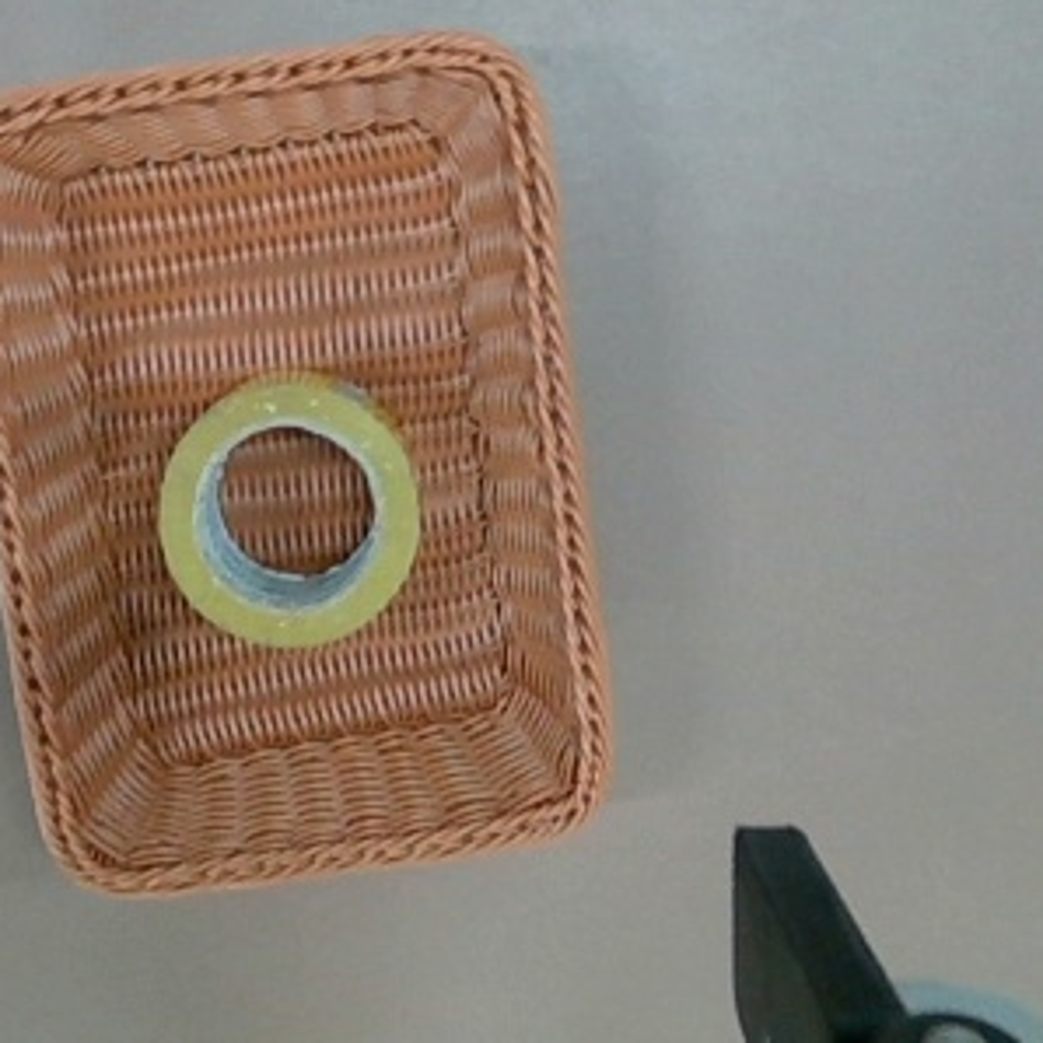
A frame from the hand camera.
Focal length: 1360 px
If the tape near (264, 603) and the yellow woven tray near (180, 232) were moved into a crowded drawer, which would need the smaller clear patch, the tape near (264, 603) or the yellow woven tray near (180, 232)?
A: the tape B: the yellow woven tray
A

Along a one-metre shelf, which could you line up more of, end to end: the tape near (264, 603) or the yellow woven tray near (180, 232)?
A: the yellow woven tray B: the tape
B

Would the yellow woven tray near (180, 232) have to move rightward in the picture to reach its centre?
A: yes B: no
A

